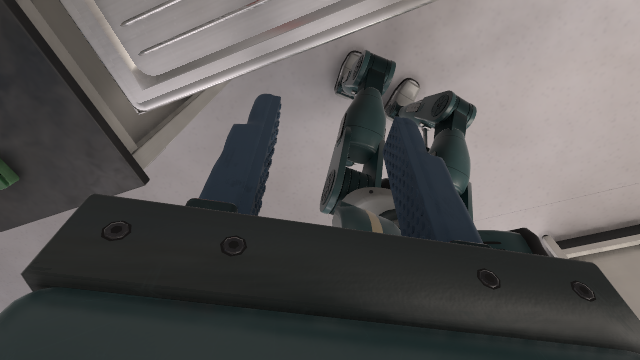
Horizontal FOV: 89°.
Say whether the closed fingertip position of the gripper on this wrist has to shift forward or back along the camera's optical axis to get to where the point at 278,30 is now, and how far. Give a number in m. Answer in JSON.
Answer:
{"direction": "forward", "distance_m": 0.340}

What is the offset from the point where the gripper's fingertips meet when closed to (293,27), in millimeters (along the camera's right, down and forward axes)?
(-46, -202, 334)

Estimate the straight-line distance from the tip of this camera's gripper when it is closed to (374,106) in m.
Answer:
0.692

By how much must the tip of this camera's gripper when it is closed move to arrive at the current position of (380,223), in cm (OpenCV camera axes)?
(5.4, 6.9, 17.2)

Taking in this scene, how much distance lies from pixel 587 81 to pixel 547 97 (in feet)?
0.512

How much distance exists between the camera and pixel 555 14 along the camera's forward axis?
4.081 feet

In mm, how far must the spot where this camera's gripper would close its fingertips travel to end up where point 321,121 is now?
1393

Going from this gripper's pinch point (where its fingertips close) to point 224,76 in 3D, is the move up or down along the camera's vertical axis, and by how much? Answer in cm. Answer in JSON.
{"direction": "up", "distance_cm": 14.3}

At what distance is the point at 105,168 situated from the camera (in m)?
0.635

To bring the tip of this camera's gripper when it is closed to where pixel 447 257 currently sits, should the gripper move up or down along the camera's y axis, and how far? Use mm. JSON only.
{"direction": "down", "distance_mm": 41}

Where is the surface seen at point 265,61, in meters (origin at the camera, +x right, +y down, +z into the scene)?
(-0.086, -0.187, 0.511)

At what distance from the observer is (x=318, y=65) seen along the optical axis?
1.384 m

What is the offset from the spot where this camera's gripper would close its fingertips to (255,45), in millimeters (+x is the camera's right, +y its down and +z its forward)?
(-106, -182, 350)

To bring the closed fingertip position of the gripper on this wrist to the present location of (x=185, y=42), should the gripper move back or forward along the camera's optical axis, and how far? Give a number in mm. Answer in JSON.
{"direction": "forward", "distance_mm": 358}

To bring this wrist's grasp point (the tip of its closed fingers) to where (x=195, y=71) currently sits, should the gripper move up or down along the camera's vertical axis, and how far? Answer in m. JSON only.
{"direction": "up", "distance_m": 0.151}

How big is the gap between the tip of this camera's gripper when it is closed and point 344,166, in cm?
56.2

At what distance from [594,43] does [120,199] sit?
1.758 meters

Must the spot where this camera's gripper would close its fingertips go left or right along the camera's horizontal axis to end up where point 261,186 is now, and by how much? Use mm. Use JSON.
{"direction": "left", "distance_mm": 25}

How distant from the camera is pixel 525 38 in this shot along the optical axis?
129.3 centimetres

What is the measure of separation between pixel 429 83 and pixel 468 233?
144.7 cm
